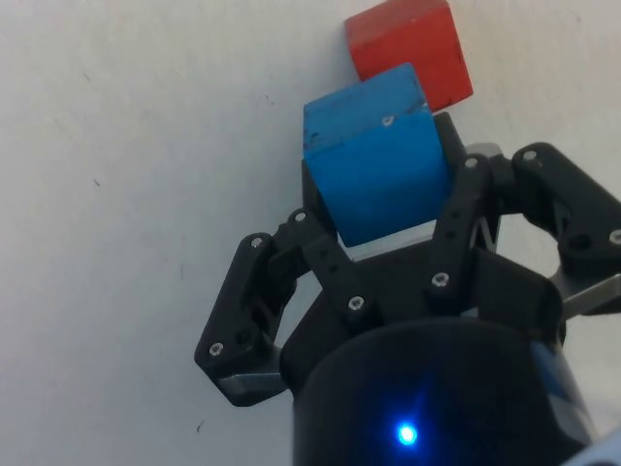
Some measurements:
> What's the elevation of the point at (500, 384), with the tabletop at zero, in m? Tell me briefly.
It's 0.261m up.
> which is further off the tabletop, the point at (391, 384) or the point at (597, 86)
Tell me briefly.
It's the point at (391, 384).
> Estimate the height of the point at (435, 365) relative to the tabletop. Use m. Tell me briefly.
Its height is 0.255m.
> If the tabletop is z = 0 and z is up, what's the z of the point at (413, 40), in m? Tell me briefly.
It's 0.050m up.
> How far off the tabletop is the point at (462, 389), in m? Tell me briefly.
Its height is 0.261m.
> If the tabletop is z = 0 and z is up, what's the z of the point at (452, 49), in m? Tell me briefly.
It's 0.049m up.
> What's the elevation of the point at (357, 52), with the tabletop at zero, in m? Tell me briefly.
It's 0.049m up.
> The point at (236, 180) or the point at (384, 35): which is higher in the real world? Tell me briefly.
It's the point at (384, 35).
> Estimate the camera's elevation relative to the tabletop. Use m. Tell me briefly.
It's 0.336m up.
